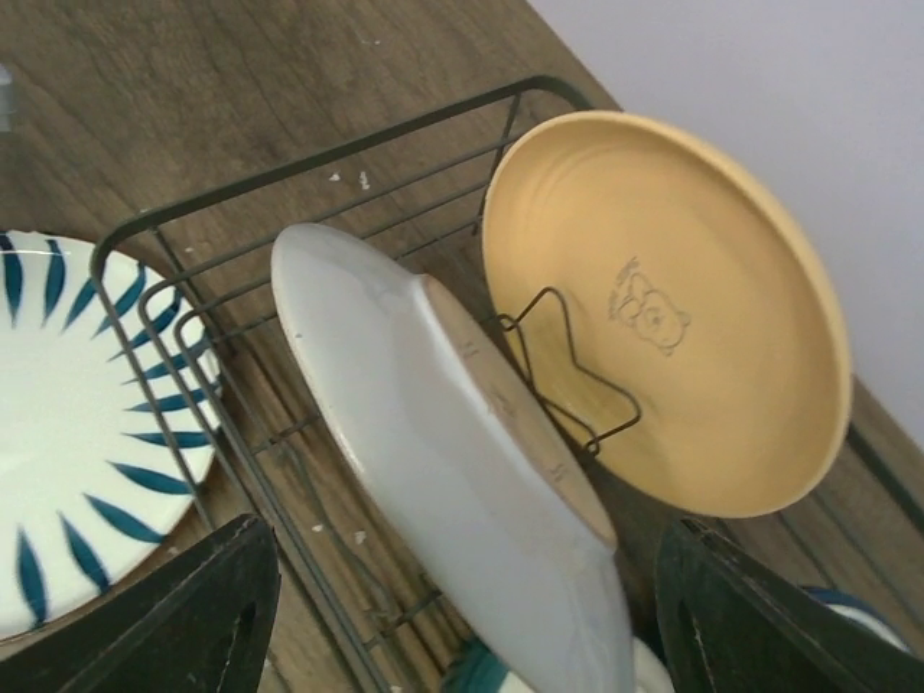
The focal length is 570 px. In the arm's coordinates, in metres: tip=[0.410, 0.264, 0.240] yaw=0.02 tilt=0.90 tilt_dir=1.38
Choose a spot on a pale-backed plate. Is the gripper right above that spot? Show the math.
Pale-backed plate: at (420, 406)
Where the gripper would land: (427, 563)
Offset right in the image ≈ -0.002 m
Offset up in the image ≈ 0.038 m
Image right, in the arm's axes = (cos(yaw), sin(yaw)) = (cos(0.02), sin(0.02)) = (1.000, 0.020)
Image up, in the arm's axes = (-sin(yaw), cos(yaw)) = (-0.020, 1.000)
Move = offset right * image right + offset up * image up = -0.002 * (1.000, 0.020) + 0.038 * (-0.020, 1.000) = (-0.003, 0.038) m
Goal = tip + move = (0.410, 0.264) + (-0.003, 0.038) = (0.407, 0.302) m
Distance to move = sqrt((-0.003)^2 + 0.038^2) = 0.038 m
Lined up (within 0.02 m)? 0.038 >= 0.02, so no
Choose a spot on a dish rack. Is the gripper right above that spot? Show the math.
Dish rack: at (292, 169)
Where the gripper would land: (427, 563)
Offset right in the image ≈ -0.051 m
Offset up in the image ≈ 0.162 m
Image right, in the arm's axes = (cos(yaw), sin(yaw)) = (cos(0.02), sin(0.02)) = (1.000, 0.020)
Image up, in the arm's axes = (-sin(yaw), cos(yaw)) = (-0.020, 1.000)
Move = offset right * image right + offset up * image up = -0.051 * (1.000, 0.020) + 0.162 * (-0.020, 1.000) = (-0.054, 0.161) m
Goal = tip + move = (0.410, 0.264) + (-0.054, 0.161) = (0.356, 0.425) m
Distance to move = sqrt((-0.054)^2 + 0.161^2) = 0.170 m
Lined up (within 0.02 m)? 0.170 >= 0.02, so no
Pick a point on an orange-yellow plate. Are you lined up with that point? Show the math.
Orange-yellow plate: at (693, 289)
Where the gripper would land: (427, 563)
Offset right in the image ≈ 0.121 m
Offset up in the image ≈ 0.115 m
Image right, in the arm's axes = (cos(yaw), sin(yaw)) = (cos(0.02), sin(0.02)) = (1.000, 0.020)
Image up, in the arm's axes = (-sin(yaw), cos(yaw)) = (-0.020, 1.000)
Move = offset right * image right + offset up * image up = 0.121 * (1.000, 0.020) + 0.115 * (-0.020, 1.000) = (0.119, 0.117) m
Goal = tip + move = (0.410, 0.264) + (0.119, 0.117) = (0.529, 0.381) m
Distance to move = sqrt(0.119^2 + 0.117^2) = 0.167 m
Lined up (within 0.02 m)? 0.167 >= 0.02, so no
